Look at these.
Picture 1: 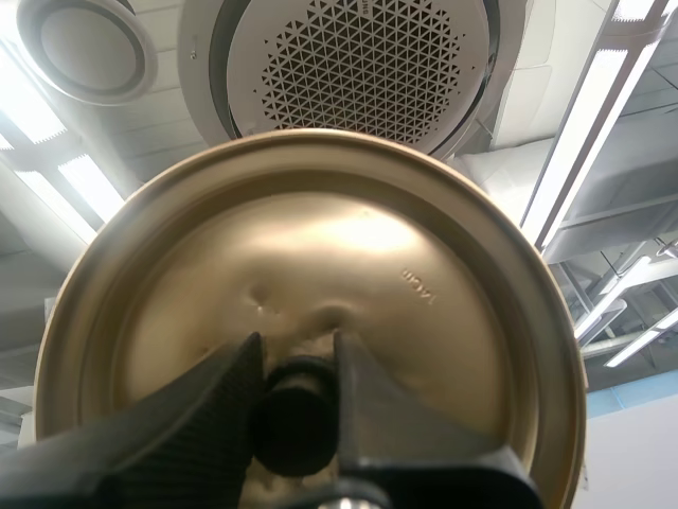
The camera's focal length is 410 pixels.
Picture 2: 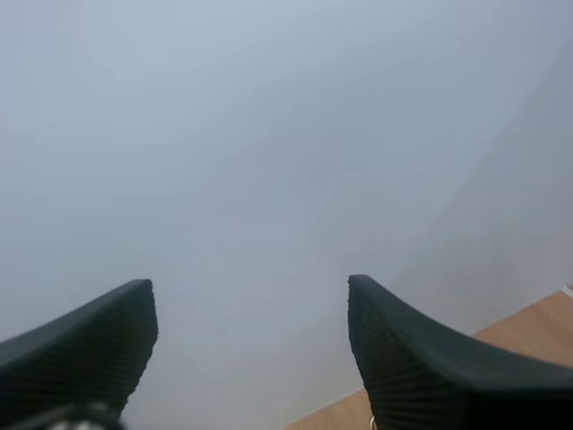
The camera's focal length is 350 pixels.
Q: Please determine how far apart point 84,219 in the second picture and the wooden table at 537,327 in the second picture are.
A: They're about 2.3 ft apart.
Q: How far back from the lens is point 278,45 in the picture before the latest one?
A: Depth: 2.7 ft.
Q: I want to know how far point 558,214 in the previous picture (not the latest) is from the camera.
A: 5.1 ft, roughly.
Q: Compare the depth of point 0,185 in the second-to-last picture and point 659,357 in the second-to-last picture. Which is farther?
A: Probably point 659,357 in the second-to-last picture.
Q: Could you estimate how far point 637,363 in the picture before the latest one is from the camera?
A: 11.6 ft.
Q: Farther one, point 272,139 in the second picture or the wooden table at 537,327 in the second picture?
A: It would be the wooden table at 537,327 in the second picture.
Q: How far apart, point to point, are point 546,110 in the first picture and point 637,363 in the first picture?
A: approx 9.7 ft
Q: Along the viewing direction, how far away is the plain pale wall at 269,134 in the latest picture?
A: Around 1.2 ft.
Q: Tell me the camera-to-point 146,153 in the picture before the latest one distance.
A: 5.3 ft from the camera.
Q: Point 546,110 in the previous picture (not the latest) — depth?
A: I'd say 5.5 ft.
